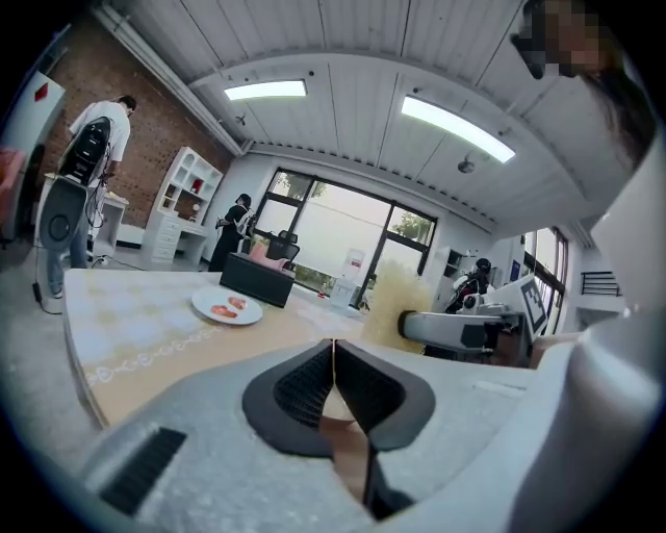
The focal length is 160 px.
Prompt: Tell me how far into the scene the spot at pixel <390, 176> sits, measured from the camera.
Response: 8.5 feet

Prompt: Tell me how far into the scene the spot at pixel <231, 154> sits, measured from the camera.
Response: 9.3 feet

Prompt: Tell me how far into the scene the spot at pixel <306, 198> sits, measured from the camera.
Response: 10.2 feet

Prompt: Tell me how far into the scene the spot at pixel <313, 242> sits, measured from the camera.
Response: 10.0 feet

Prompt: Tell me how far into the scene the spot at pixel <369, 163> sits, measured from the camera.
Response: 8.5 feet

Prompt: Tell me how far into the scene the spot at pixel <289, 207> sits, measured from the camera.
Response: 10.3 feet

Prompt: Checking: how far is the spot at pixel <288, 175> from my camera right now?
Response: 10.4 feet

